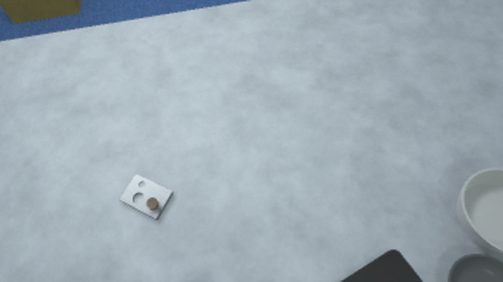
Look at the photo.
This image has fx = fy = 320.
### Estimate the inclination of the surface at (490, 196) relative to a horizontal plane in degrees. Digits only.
0

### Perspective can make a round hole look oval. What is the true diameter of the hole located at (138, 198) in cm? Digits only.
2

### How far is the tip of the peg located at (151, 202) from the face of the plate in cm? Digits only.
1

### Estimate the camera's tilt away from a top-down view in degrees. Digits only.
28

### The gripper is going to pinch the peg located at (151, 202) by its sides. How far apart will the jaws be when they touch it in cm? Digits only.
2

